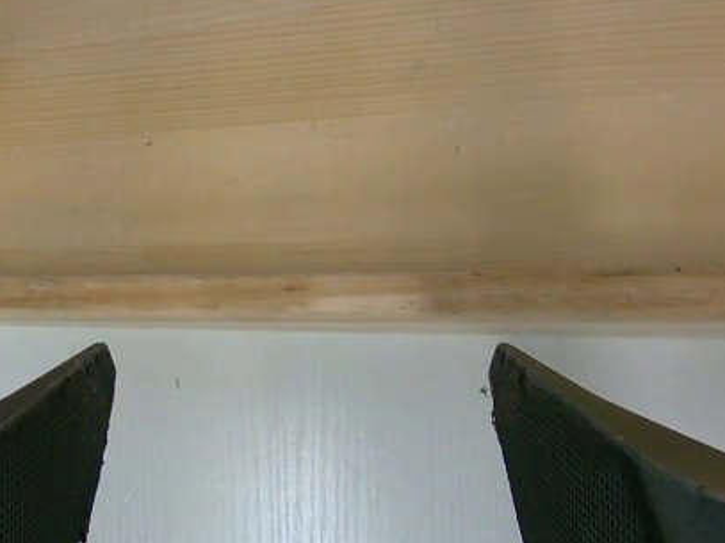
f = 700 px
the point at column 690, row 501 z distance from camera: 7.5 cm.
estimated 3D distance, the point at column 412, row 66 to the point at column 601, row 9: 8.3 cm.
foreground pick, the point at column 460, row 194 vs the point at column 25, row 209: The point at column 460, row 194.
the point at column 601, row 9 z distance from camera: 30.4 cm.
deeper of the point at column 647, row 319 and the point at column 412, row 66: The point at column 412, row 66.
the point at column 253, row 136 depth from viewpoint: 33.7 cm.
